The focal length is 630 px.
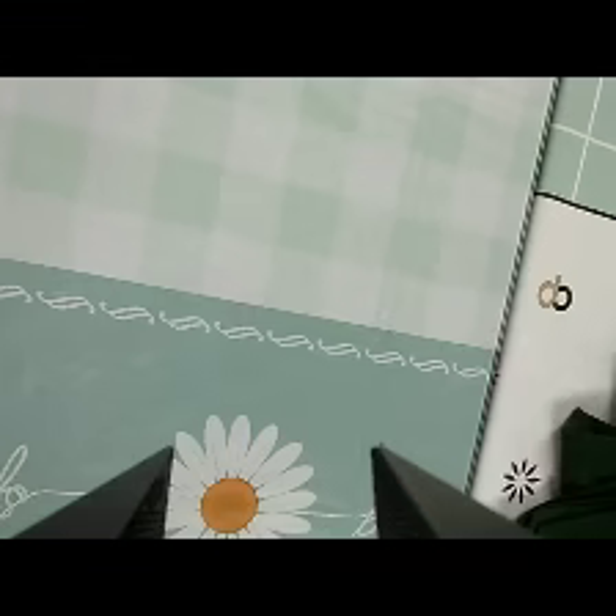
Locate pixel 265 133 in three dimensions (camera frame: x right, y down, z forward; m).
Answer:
(-0.001, -0.133, 0.400)

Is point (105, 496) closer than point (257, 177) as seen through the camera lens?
Yes

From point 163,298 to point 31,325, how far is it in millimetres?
79

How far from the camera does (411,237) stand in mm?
441

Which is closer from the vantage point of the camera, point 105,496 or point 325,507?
point 105,496

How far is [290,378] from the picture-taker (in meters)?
0.425

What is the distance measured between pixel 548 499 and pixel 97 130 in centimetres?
42.1

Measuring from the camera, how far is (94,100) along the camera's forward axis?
36.7cm

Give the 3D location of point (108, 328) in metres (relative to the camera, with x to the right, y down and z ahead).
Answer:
(-0.097, -0.009, 0.384)

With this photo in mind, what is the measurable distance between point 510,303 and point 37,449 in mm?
346

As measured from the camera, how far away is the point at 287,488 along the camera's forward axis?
1.416 feet

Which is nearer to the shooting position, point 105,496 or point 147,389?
point 105,496

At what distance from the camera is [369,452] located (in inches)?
17.71

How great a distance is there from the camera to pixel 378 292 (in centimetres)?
43.9

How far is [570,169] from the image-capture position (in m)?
0.473

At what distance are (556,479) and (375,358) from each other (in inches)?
7.29

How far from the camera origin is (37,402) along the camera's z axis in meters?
0.375

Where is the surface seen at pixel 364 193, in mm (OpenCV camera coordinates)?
(66, -101, 426)

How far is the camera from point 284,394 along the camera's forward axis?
0.425m

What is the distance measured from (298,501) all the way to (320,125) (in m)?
0.253

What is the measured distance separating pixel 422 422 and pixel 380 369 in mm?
53
